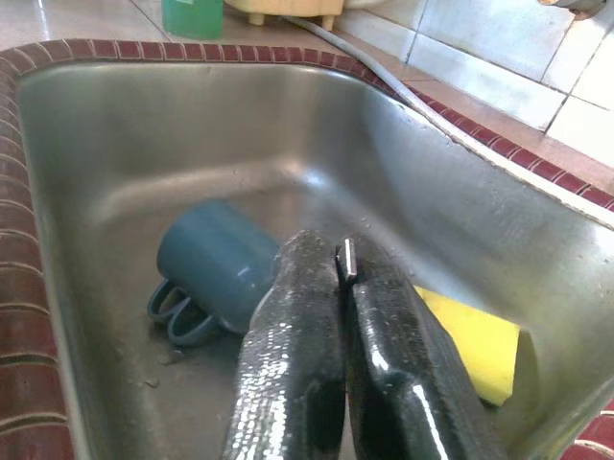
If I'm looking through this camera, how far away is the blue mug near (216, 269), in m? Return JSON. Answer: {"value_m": 0.291}
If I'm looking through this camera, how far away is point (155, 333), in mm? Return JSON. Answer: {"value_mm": 308}
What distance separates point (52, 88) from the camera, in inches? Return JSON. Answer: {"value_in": 11.9}
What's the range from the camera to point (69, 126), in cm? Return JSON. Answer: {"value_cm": 32.6}
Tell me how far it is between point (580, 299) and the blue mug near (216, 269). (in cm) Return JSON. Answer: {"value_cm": 26.4}
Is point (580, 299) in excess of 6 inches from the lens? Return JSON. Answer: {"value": true}
